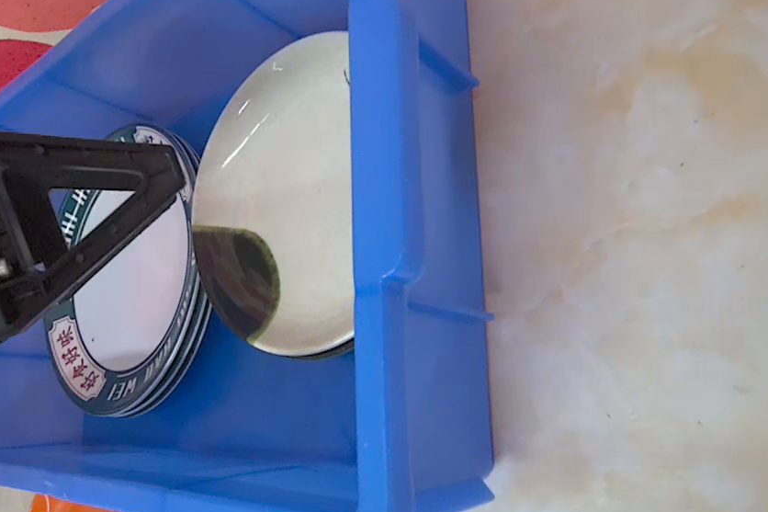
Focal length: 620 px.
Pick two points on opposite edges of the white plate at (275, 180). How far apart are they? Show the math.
Real size ≈ 14.5 cm
Edges: (269, 58), (275, 353)
Size in the image = sqrt((275 - 269)^2 + (353 - 58)^2) = 295 px
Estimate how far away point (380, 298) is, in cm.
18.5
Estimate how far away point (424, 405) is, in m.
0.208
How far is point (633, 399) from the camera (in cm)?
22.1
